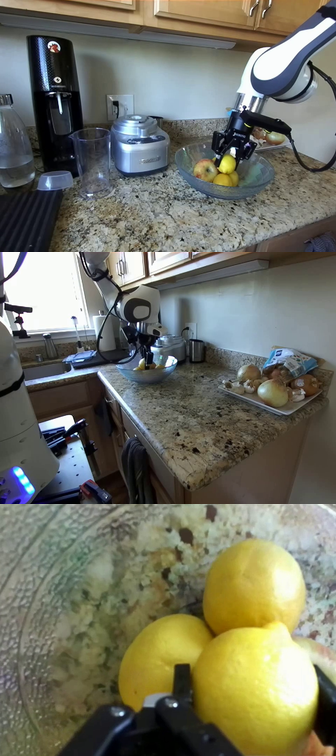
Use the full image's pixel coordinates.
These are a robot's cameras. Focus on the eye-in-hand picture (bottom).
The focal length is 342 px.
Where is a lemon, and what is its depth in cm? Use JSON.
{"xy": [254, 589], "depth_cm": 16.8}
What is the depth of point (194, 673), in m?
0.153
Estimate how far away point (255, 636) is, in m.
0.149
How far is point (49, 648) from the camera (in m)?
0.213
